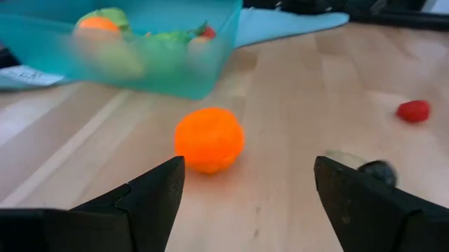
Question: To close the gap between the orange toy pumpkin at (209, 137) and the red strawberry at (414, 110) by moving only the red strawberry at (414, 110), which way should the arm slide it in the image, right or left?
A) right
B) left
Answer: B

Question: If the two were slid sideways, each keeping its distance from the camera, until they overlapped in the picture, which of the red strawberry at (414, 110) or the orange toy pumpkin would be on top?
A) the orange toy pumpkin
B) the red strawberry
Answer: A

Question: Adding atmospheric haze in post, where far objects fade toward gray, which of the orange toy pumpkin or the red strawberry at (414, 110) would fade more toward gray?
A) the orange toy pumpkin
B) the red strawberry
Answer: B

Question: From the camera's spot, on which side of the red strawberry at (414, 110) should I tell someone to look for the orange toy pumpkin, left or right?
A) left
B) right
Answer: A

